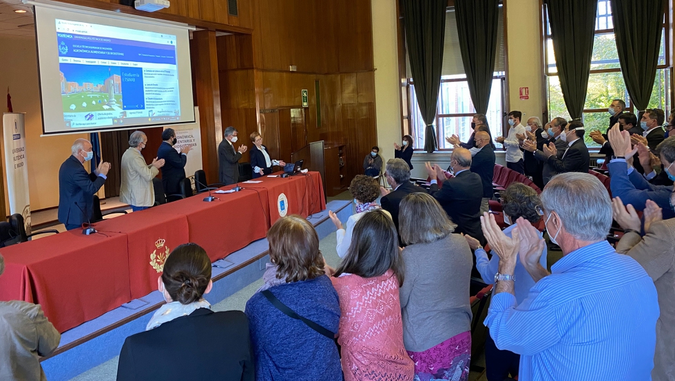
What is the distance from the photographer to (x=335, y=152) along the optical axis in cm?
1091

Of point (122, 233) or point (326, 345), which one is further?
point (122, 233)

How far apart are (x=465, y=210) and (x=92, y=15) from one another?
5.14 metres

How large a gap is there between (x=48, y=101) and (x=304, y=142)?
5.30m

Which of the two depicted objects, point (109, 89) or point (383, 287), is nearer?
point (383, 287)

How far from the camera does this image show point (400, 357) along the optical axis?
244 cm

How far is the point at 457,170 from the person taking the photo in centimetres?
486

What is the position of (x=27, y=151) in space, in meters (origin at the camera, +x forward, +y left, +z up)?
(9.70, 5.63, 0.70)

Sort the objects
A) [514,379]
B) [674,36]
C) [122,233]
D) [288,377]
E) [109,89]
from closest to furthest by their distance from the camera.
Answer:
[288,377] < [514,379] < [122,233] < [109,89] < [674,36]

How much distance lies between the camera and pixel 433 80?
1077cm

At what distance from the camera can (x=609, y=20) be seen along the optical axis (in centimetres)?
950

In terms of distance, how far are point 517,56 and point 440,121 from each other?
1958 mm

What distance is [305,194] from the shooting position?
24.4ft

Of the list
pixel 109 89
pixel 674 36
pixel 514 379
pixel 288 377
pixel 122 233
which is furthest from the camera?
pixel 674 36

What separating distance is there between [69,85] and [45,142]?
4174 mm

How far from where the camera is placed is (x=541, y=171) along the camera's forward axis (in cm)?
786

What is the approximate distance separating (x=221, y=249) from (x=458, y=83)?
22.9 ft

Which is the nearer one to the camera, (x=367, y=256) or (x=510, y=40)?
(x=367, y=256)

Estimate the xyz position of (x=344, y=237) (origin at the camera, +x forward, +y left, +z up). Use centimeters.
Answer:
(346, -4, -30)

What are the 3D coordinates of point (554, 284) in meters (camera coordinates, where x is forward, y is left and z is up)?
(1.56, -0.63, -0.27)

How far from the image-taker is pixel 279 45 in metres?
9.89

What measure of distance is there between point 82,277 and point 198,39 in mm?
5639

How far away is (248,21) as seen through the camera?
9102mm
